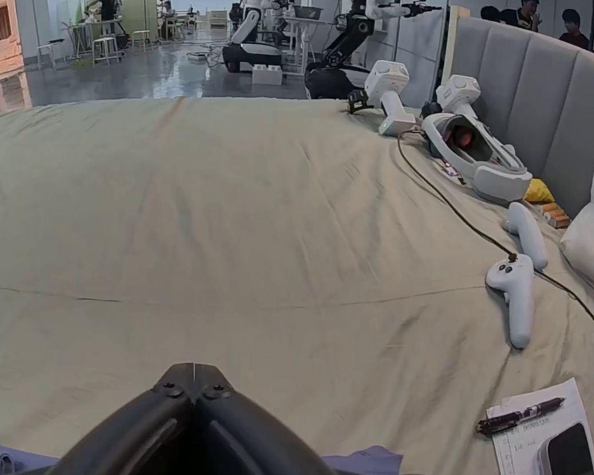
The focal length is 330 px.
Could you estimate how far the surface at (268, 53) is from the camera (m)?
3.335
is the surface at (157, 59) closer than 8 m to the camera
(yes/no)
Yes
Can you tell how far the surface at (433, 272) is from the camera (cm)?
39.1
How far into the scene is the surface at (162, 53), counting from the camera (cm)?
456.6
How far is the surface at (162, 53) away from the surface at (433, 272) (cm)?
572.1
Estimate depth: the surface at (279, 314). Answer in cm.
30.3
